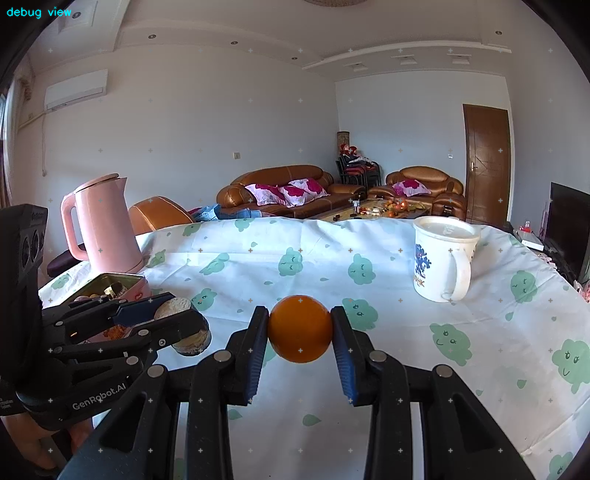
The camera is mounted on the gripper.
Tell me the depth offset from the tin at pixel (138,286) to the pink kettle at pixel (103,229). In this image, the pink kettle at pixel (103,229) is behind the tin at pixel (138,286) by roughly 2.8 inches.
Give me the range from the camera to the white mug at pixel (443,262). The white mug at pixel (443,262) lies at roughly 9.2 inches from the camera.
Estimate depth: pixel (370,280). The picture puts pixel (370,280) at a depth of 13.1 inches.
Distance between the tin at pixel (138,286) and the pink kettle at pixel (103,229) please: The Euclidean distance from the tin at pixel (138,286) to the pink kettle at pixel (103,229) measures 8.3 inches.
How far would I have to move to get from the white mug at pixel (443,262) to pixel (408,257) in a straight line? The distance of the white mug at pixel (443,262) from pixel (408,257) is about 4.4 inches.
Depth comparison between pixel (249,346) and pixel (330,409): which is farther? Between pixel (249,346) and pixel (330,409), the greater distance from the camera belongs to pixel (330,409).
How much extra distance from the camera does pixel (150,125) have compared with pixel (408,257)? Taking pixel (408,257) as the reference, pixel (150,125) is farther away by 59.2 inches.
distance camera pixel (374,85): Pixel (374,85) sits 132.2 inches from the camera.
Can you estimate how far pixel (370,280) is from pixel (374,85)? The direct distance between pixel (374,85) and pixel (370,280) works out to 186.3 inches.
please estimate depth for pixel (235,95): Seen from the camera, pixel (235,95) lies at a depth of 98.8 inches.
